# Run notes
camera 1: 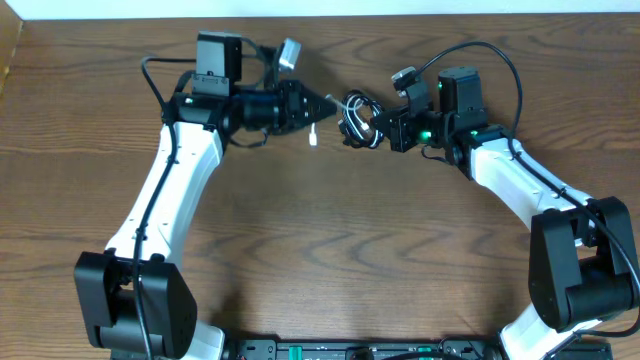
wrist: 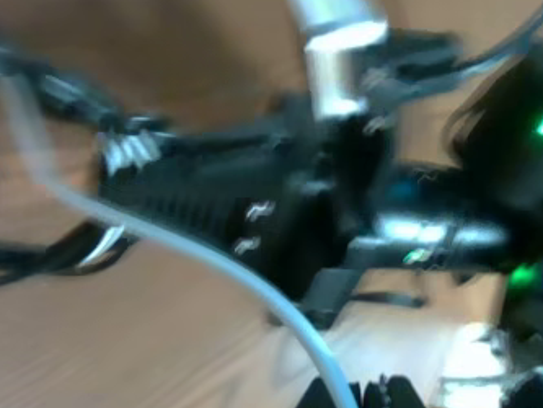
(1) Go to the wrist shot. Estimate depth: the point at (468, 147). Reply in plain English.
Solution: The distance between the camera and the point at (468, 147) comes out to 233 mm.
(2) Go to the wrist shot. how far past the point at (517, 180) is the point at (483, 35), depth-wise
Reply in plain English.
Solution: Along the optical axis, the point at (483, 35) is offset behind the point at (517, 180) by 595 mm.
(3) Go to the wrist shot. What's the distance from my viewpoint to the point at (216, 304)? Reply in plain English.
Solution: The z-distance from the camera to the point at (216, 304) is 436 mm.
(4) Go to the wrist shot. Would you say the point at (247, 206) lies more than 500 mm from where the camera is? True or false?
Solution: False
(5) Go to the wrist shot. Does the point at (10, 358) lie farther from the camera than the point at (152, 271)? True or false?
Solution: False
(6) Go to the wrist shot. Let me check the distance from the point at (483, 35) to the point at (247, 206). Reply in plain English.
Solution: The actual distance between the point at (483, 35) and the point at (247, 206) is close to 744 mm.
